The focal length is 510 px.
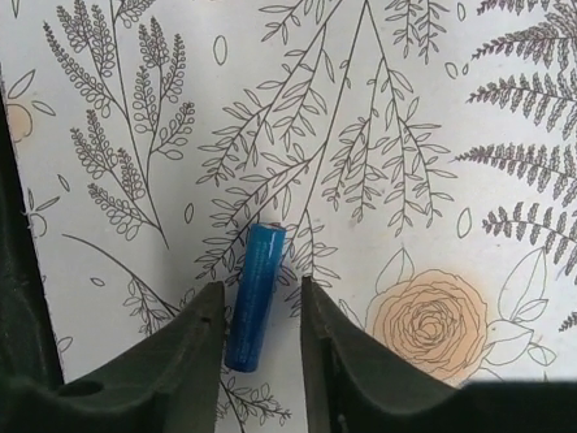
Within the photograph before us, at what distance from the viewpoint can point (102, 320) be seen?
0.15 metres

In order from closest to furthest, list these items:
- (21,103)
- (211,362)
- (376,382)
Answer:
(376,382) < (211,362) < (21,103)

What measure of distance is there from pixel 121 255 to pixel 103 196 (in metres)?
0.02

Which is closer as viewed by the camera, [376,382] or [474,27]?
[376,382]

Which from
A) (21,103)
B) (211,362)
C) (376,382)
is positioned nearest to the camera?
(376,382)

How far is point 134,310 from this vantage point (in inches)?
5.88

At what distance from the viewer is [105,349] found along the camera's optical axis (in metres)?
0.15

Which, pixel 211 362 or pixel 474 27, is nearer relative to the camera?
pixel 211 362

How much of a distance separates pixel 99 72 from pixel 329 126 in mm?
67

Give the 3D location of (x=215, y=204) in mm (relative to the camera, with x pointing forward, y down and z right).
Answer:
(149, -3, -22)

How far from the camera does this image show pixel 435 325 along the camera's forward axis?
16.2cm

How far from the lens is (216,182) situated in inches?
5.84

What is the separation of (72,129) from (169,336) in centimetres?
7.4

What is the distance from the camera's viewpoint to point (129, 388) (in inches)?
2.90

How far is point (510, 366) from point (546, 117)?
80mm

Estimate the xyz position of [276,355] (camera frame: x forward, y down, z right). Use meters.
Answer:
(0.157, 0.043, -0.004)

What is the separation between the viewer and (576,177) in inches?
6.42

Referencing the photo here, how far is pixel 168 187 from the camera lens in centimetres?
14.7

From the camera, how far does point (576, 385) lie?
0.04 meters

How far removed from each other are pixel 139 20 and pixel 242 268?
76mm

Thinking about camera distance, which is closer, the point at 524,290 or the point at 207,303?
the point at 207,303

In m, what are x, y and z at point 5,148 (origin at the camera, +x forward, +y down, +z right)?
(0.142, -0.019, -0.081)

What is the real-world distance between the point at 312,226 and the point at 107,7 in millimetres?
85
